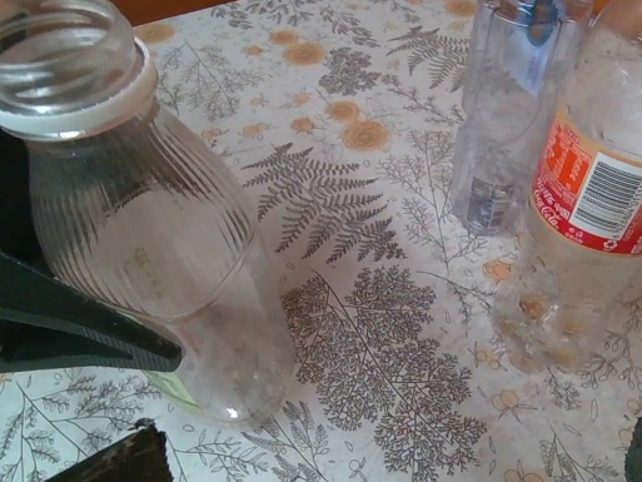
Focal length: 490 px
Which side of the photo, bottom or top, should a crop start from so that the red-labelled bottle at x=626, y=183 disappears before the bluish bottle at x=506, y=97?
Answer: Bottom
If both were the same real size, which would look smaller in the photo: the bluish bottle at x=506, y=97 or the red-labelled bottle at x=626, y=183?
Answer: The bluish bottle
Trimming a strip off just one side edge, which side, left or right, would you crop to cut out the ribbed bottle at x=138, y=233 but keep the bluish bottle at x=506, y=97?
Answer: Left
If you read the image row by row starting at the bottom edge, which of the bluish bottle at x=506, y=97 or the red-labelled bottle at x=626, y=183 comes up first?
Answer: The red-labelled bottle
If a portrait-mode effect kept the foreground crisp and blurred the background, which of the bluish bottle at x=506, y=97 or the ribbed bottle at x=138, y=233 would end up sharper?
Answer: The ribbed bottle
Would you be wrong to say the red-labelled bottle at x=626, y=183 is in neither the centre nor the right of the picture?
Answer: Yes
